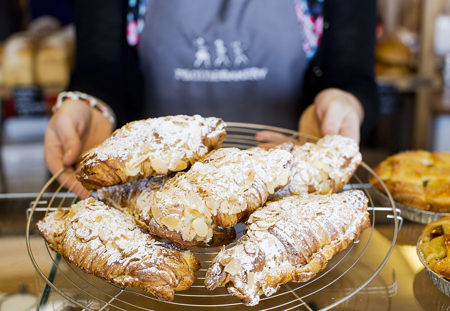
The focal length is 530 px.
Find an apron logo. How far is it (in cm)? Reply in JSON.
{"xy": [217, 62], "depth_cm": 73.8}
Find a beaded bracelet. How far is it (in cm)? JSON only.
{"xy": [88, 101], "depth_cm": 64.8}
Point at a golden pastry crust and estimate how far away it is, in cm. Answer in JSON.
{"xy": [288, 243], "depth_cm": 43.1}
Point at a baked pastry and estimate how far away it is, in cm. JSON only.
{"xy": [118, 249], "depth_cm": 43.5}
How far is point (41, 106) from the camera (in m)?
1.022
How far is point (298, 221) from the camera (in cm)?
43.9
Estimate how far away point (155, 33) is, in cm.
73.5
